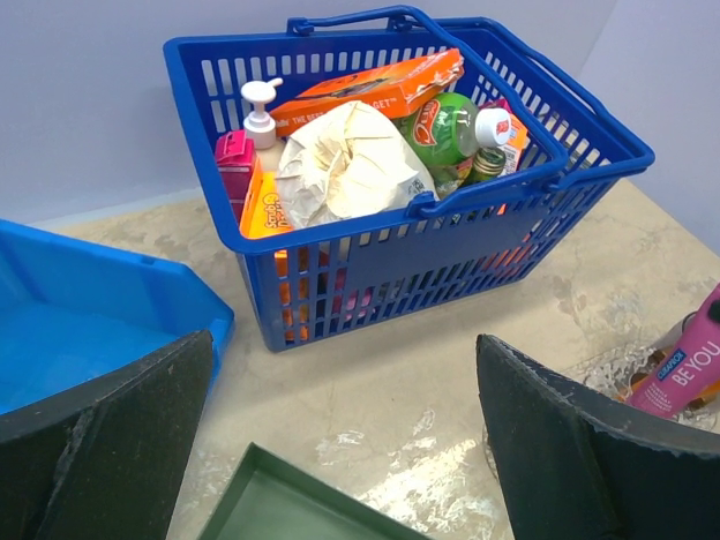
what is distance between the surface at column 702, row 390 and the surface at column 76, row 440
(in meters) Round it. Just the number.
0.38
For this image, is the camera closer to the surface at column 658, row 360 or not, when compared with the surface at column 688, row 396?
No.
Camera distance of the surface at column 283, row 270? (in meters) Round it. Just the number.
0.34
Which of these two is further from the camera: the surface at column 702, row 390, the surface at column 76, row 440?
surface at column 702, row 390
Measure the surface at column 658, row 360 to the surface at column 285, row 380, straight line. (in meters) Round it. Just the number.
0.36
